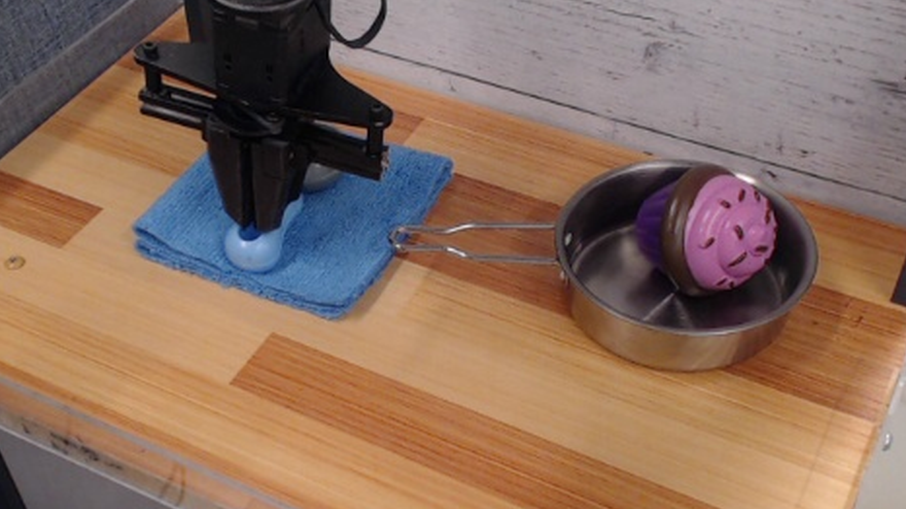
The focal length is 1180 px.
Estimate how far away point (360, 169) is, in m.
0.455
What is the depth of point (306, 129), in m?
0.451
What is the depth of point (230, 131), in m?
0.452
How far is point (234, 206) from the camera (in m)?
0.480
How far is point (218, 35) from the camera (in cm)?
42.4
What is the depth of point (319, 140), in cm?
45.3
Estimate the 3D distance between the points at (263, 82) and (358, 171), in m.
0.051
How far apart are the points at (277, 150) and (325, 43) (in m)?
0.048
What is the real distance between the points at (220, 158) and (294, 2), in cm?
8.2
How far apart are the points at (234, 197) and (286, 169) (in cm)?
3.3
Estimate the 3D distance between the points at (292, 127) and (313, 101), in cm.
1.6
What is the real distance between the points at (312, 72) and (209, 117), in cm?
4.3
